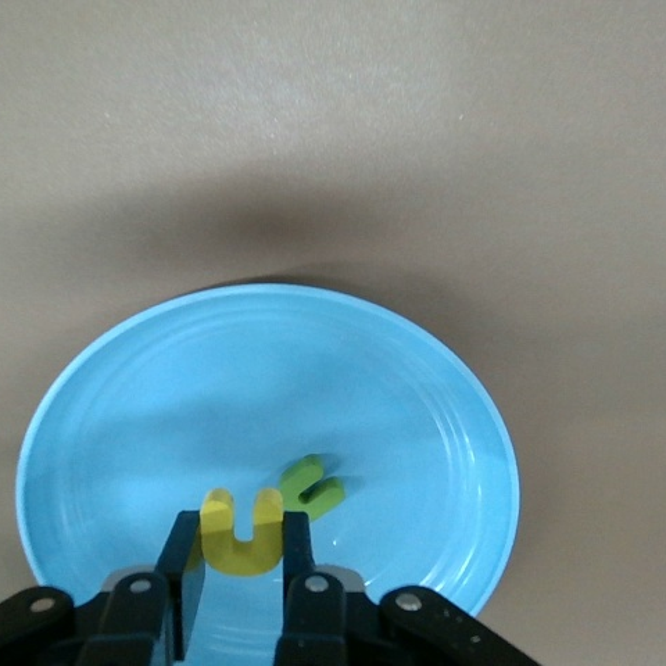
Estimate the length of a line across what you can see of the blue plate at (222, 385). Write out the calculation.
True span ≈ 18.2 cm
Opposite edges: (25, 440), (512, 452)
Span in the image = √((512 - 25)² + (452 - 440)²) = 487 px
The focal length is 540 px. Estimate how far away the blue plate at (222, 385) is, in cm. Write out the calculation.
Distance = focal length × true span / span in the image = 540 × 18.2 / 487 = 20.2 cm
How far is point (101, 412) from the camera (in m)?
0.209
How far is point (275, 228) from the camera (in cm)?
19.9
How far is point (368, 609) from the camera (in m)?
0.116
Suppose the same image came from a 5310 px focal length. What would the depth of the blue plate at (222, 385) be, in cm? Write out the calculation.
Distance = focal length × true span / span in the image = 5310 × 18.2 / 487 = 198.4 cm
